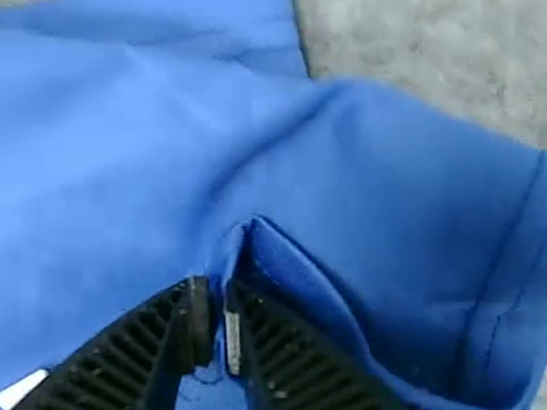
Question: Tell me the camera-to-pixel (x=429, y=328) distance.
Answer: 13.7 centimeters or so.

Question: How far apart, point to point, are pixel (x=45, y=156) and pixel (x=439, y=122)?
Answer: Estimated: 8.5 centimeters.

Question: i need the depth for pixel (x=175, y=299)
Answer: Maybe 12.2 centimeters.

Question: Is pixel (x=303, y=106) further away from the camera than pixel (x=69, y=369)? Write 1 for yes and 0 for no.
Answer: 1

